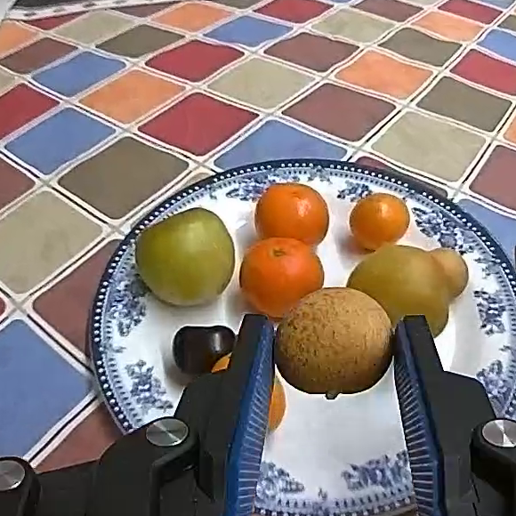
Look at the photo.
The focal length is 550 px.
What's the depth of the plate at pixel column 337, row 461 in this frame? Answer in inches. Roughly 8.1 inches.
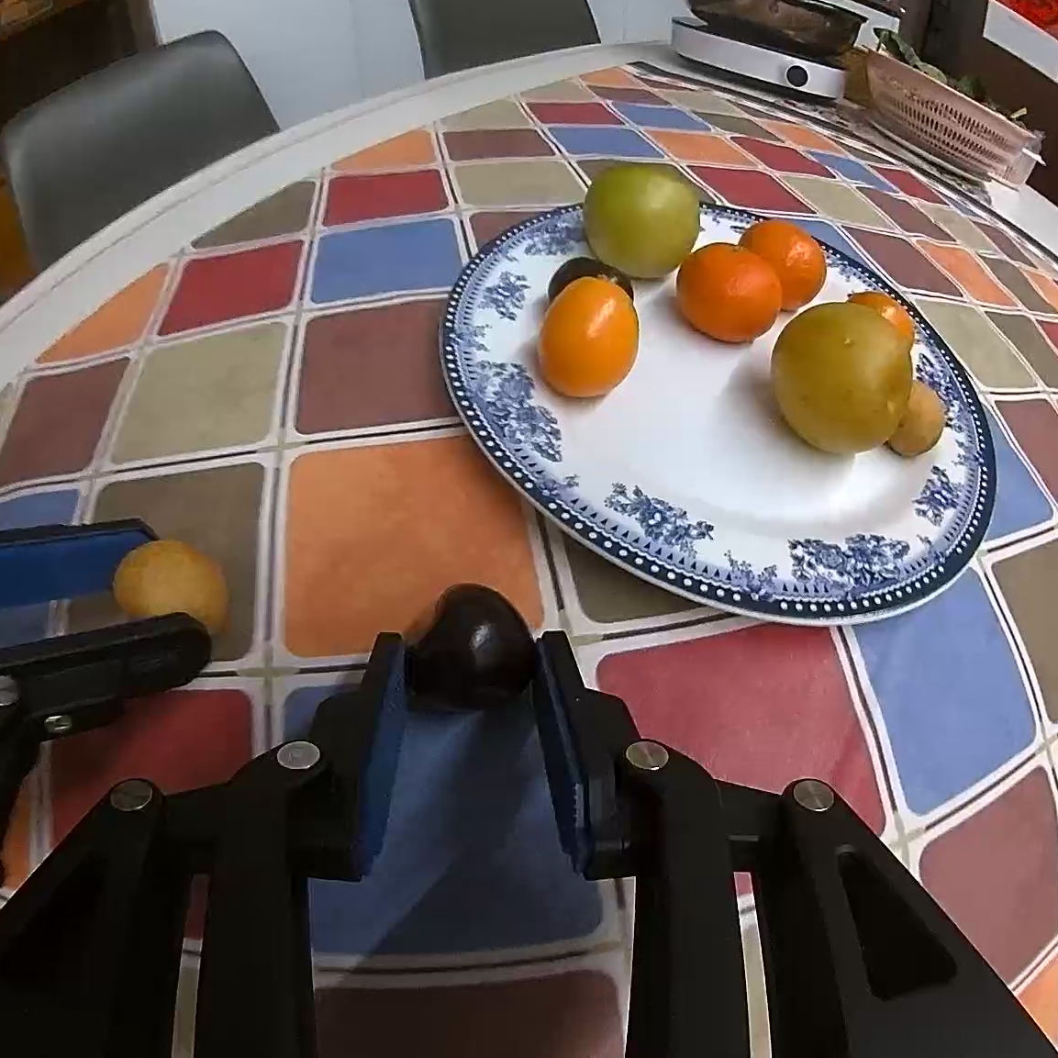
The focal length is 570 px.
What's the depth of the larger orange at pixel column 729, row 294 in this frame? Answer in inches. Roughly 6.9 inches.
